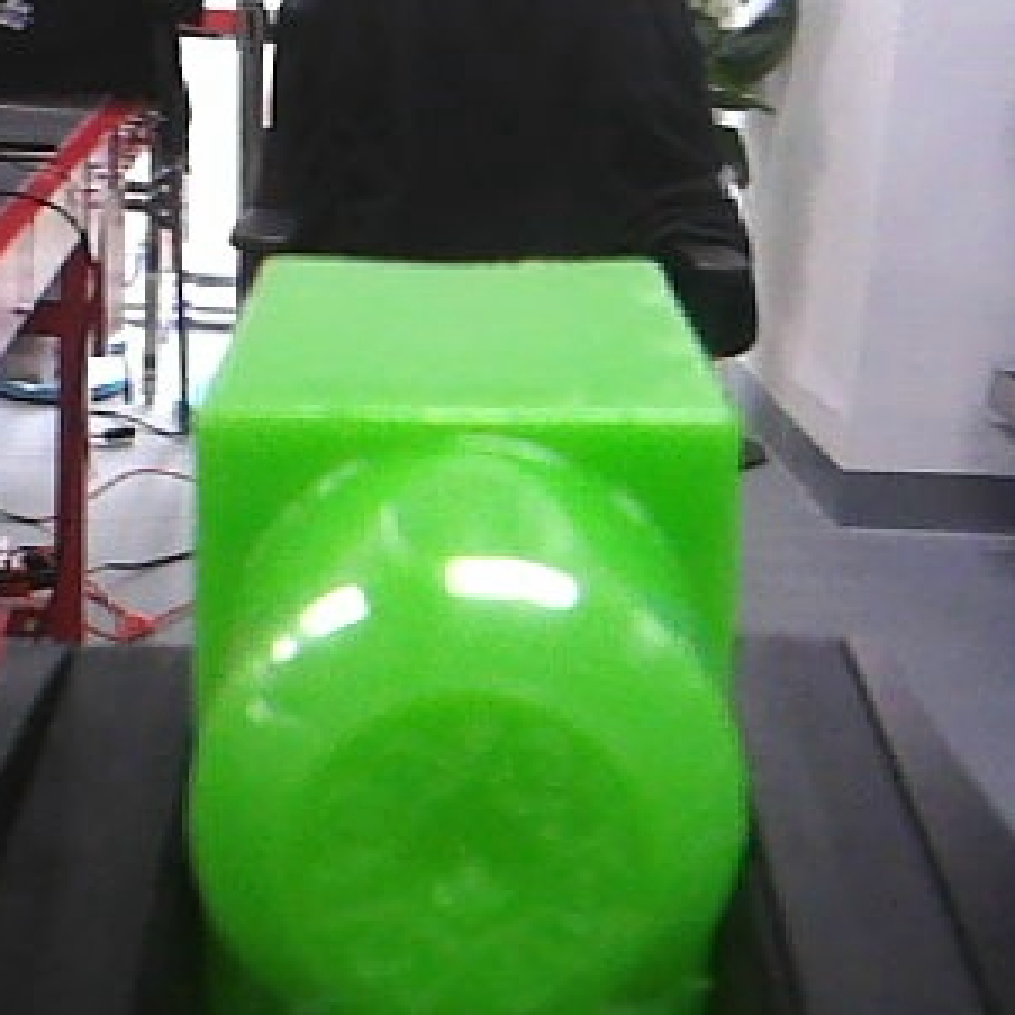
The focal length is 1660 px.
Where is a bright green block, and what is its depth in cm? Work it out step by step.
Pixel: (470, 790)
Edge pixels: (200, 708), (730, 708)
Apparent span = 730 - 200 = 530 px
Actual span ≈ 2.8 cm
Distance from the camera = focal length · actual span / apparent span = 1660 · 2.8 / 530 = 8.8 cm
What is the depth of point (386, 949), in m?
0.09
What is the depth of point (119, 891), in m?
0.09
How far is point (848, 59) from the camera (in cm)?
307.2
